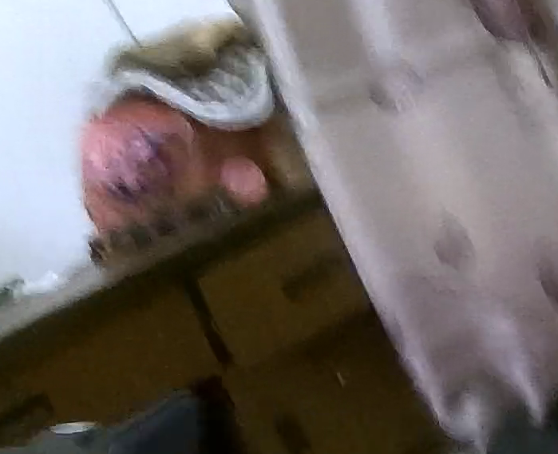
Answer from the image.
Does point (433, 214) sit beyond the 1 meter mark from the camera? no
